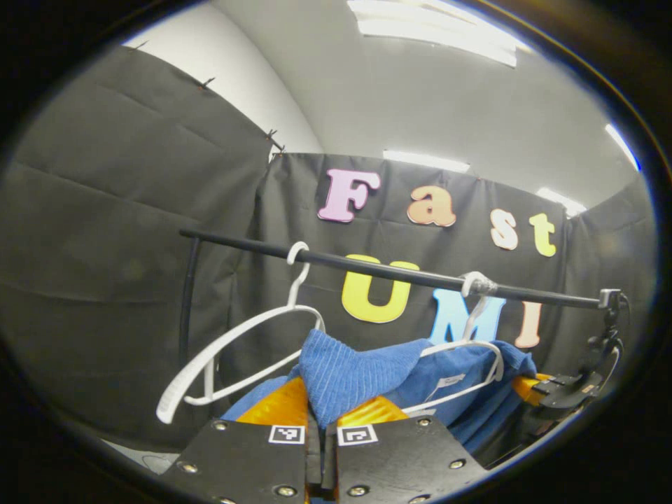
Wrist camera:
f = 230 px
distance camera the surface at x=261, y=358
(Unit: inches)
34.8

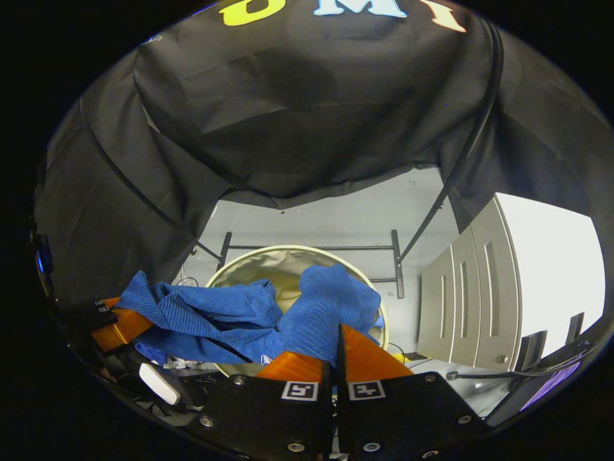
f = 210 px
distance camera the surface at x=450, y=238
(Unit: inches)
32.4

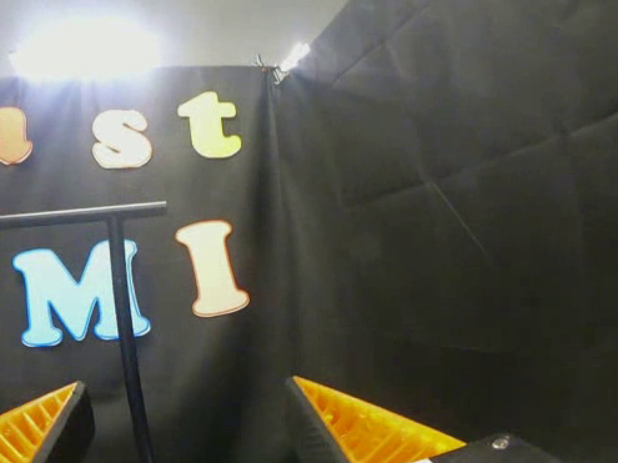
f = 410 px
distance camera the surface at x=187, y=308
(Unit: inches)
41.7

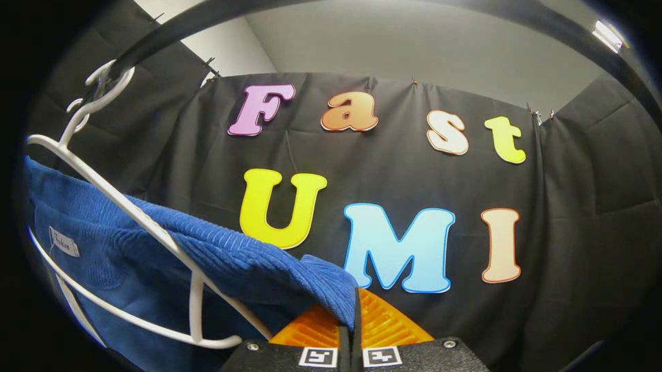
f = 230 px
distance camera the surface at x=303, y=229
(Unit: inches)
27.2

